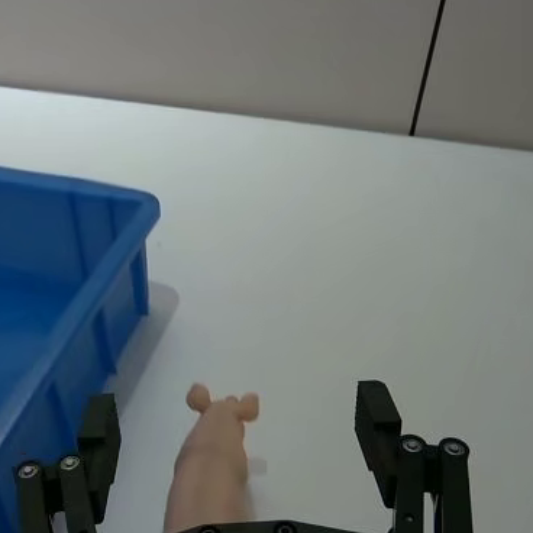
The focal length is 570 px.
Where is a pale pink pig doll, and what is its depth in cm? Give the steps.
Position in the image: (212, 467)
Edges: (177, 458), (246, 466)
Apparent size = √((246 − 177)² + (466 − 458)²) = 69 px
True size ≈ 2.6 cm
Distance = focal length × true size ÷ apparent size = 570 × 2.6 ÷ 69 = 21.5 cm
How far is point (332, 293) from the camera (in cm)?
35.6
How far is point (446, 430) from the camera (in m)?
0.280
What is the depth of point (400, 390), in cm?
30.0
